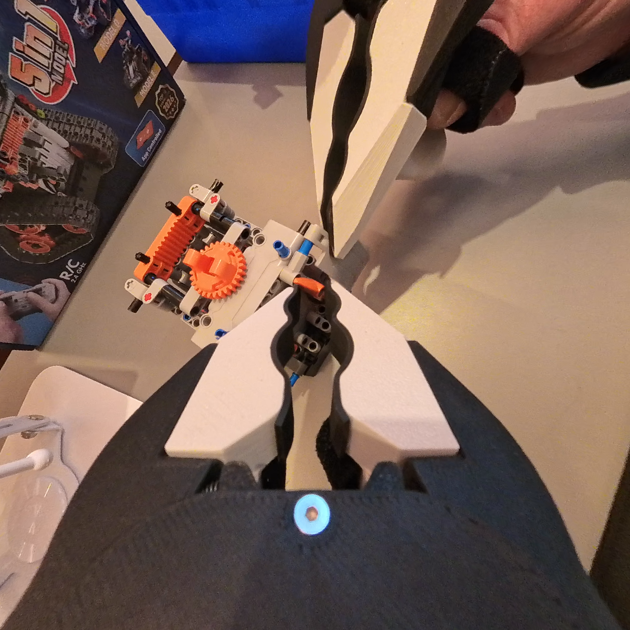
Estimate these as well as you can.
So which is further, the surface at (403, 461) or the surface at (564, 200)? the surface at (564, 200)
Can you tell if the surface at (597, 227) is closer to the camera than the surface at (30, 224)? Reply YES or NO. YES
Based on this photo, what's the distance between the surface at (405, 115) and the surface at (403, 461)? Roughly is fine. 0.11 metres
Distance of the surface at (564, 200) relative to the surface at (9, 605)? Roughly is fine. 0.53 metres
Any idea how far the surface at (457, 576) is from the surface at (597, 227)? Roughly is fine. 0.24 metres
How far does the surface at (457, 576) lie from the point of view of this shot? Roughly is fine. 0.04 metres
